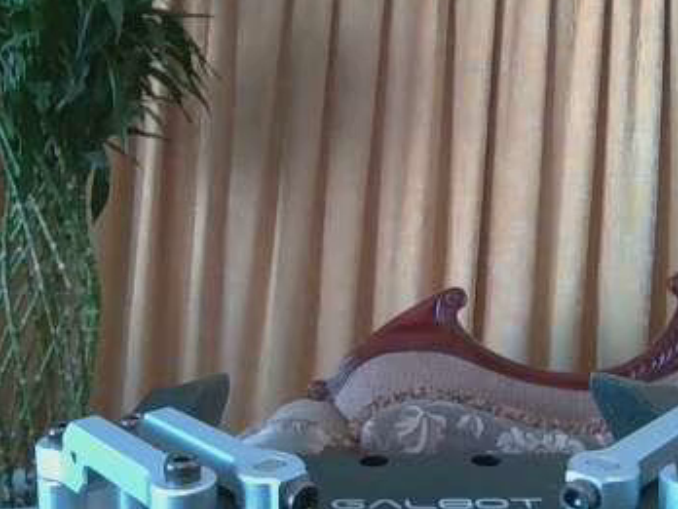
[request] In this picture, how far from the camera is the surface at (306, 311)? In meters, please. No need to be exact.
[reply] It's roughly 2.55 meters from the lens.
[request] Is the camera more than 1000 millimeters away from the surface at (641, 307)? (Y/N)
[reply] Y
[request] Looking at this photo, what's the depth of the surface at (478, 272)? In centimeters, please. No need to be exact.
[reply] 244 centimeters or so.
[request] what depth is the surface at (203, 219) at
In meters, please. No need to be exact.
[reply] It's about 2.54 meters away.
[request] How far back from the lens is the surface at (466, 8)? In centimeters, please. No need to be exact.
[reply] Depth: 241 centimeters.
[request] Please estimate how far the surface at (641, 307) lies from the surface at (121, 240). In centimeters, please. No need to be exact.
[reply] About 169 centimeters apart.
